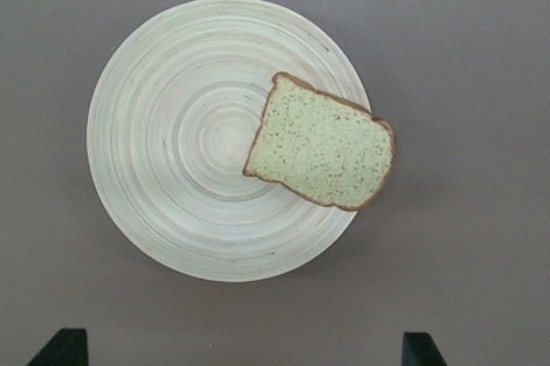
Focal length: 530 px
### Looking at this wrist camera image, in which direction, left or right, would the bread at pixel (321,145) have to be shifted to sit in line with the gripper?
left

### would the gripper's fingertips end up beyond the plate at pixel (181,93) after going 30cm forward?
no

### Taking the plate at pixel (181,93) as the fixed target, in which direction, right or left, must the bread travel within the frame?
left

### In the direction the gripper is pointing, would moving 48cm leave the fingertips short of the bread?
no

